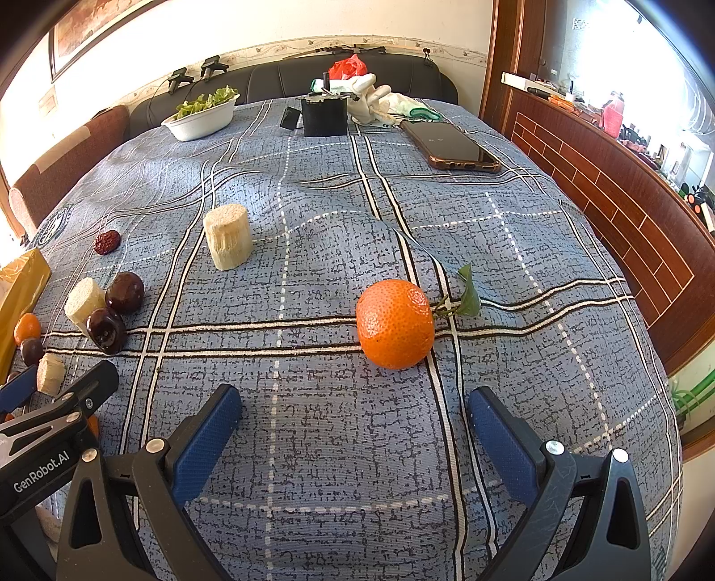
Taking depth into account, what's the distance between pixel x=258, y=102 and pixel x=120, y=263 (cm)? Round it. Format: JSON
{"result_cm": 48}

i need the depth for pixel x=273, y=399
Answer in cm. Round it. Format: JSON
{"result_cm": 11}

Camera-to-pixel x=271, y=379 range (cm)? Round it. Format: JSON
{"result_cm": 12}

Let me know whether pixel x=229, y=291 is farther from the camera than 11 cm. Format: JSON
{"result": true}

For this image, is the camera closer to pixel x=258, y=102 or not, when compared with pixel x=149, y=311? Format: JSON
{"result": false}

